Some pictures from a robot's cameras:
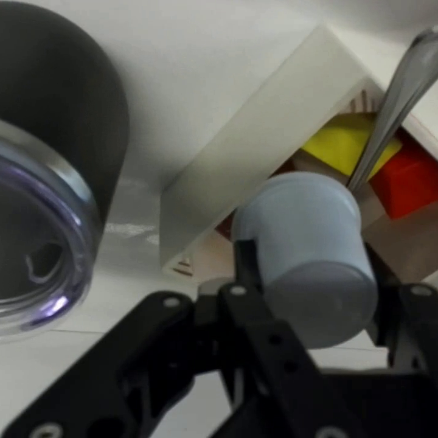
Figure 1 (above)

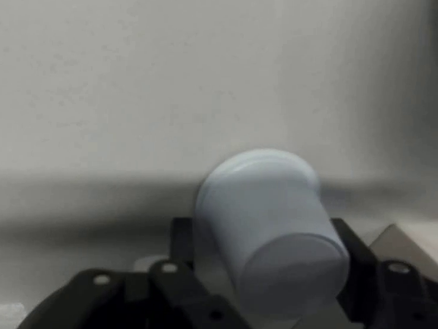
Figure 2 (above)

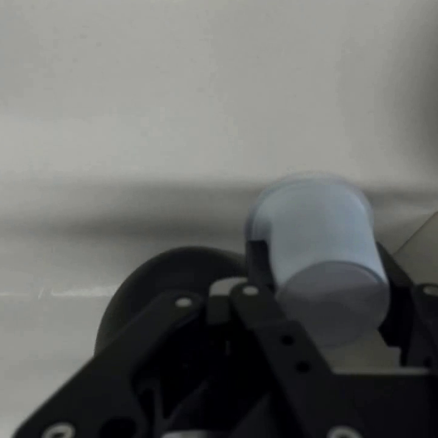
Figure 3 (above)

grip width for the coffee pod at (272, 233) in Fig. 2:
4 cm
